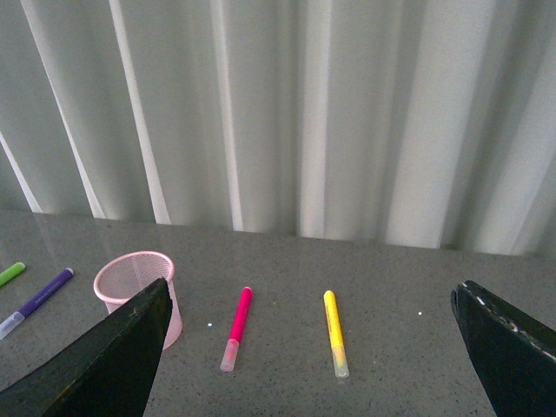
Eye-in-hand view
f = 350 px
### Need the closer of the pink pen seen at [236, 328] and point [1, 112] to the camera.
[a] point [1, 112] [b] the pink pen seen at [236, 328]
b

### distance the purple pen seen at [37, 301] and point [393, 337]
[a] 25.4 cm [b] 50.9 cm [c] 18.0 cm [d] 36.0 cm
b

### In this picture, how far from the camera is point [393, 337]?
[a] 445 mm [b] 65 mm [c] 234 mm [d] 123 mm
a

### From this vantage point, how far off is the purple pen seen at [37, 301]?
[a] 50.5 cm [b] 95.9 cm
a

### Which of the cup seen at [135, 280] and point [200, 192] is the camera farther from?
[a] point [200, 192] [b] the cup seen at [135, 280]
a

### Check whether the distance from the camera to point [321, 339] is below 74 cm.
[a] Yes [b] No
a

